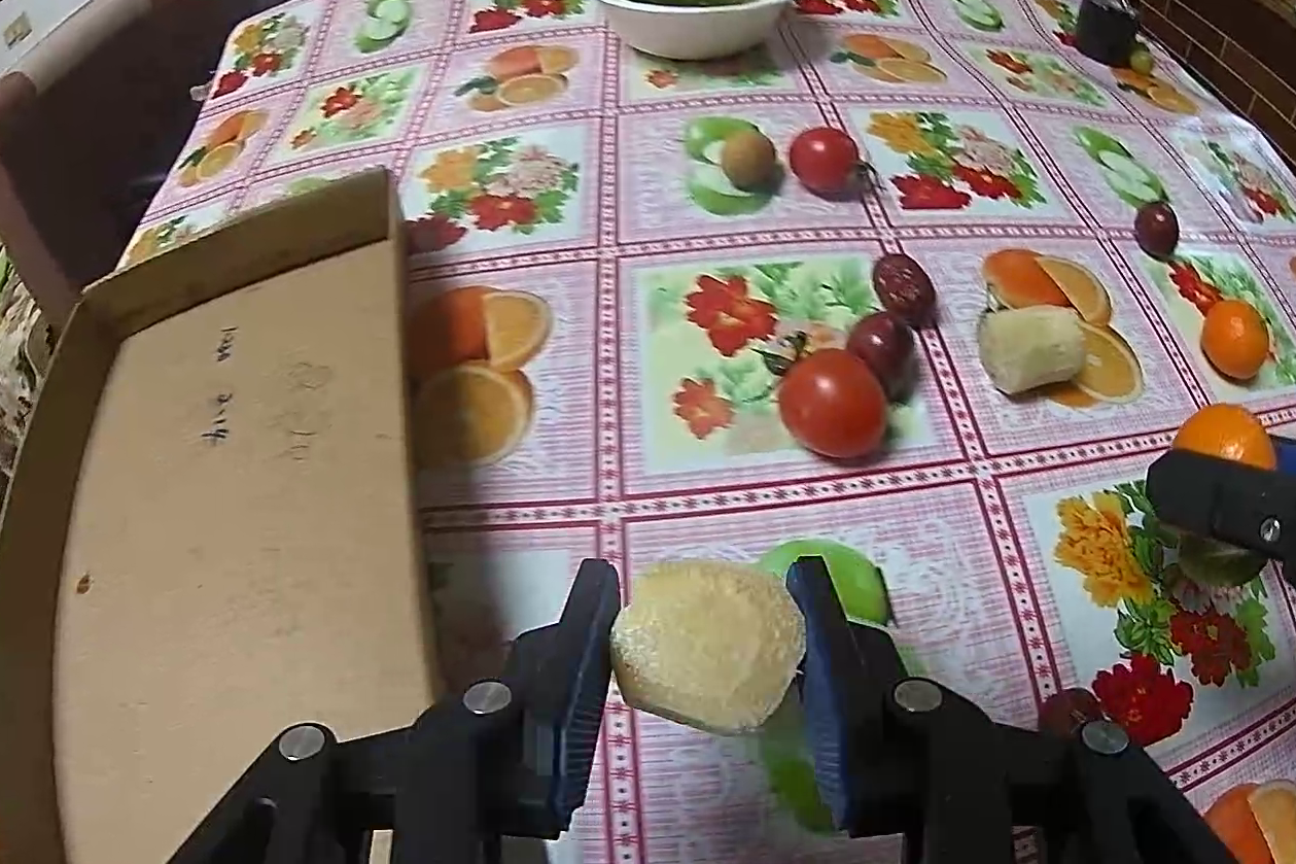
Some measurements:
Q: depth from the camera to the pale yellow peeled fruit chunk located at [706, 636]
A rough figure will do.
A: about 4 inches
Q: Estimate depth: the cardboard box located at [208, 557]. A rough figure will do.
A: about 7 inches
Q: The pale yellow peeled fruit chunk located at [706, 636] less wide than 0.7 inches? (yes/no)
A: no
